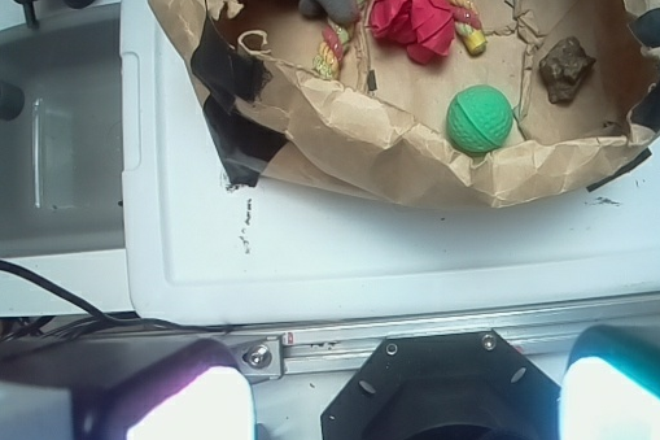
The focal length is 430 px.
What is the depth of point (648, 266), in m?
0.28
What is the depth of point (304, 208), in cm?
28.3
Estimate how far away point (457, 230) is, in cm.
28.0
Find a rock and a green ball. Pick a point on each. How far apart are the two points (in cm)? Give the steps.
Rock: at (568, 70), depth ≈ 26.6 cm
Green ball: at (481, 120), depth ≈ 26.4 cm
Difference in the image plane ≈ 6.5 cm
Depth difference = 26.6 - 26.4 = 0.2 cm
Distance = √(difference in the image plane² + depth difference²) = √(6.5² + 0.2²) = 6.5 cm
